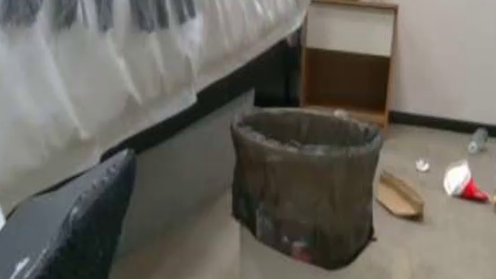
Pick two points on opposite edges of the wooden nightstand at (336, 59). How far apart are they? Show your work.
Real size: about 38.3 cm
Endpoints: (302, 56), (391, 65)
Size in the image = sqrt((391 - 302)^2 + (65 - 56)^2) = 89 px
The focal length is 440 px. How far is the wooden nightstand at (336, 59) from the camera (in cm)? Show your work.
Depth = focal length * real size / size in the image = 440 * 38.3 / 89 = 189.3 cm
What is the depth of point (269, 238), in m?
0.626
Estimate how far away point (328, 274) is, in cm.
66.0
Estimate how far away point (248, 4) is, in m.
1.167
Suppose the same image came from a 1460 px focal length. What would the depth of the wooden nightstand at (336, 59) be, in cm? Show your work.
Depth = focal length * real size / size in the image = 1460 * 38.3 / 89 = 628.3 cm
